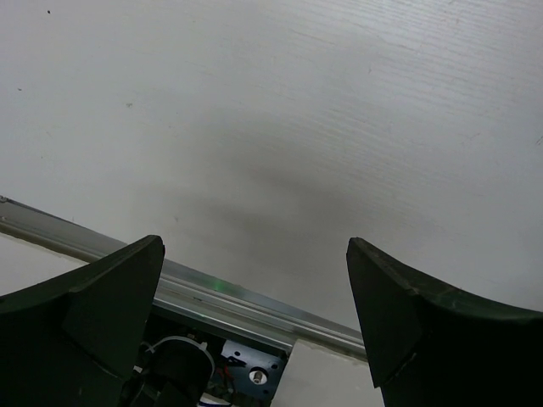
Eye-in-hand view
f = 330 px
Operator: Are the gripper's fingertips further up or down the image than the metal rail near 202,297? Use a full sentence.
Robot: The gripper's fingertips are further up in the image.
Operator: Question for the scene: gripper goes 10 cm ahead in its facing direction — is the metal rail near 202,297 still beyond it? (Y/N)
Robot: N
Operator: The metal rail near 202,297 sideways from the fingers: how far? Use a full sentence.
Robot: Relative to the jaws, the side-to-side position of the metal rail near 202,297 is 6.2 cm left.
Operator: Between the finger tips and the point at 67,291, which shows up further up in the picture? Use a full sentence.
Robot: The finger tips are further up in the picture.
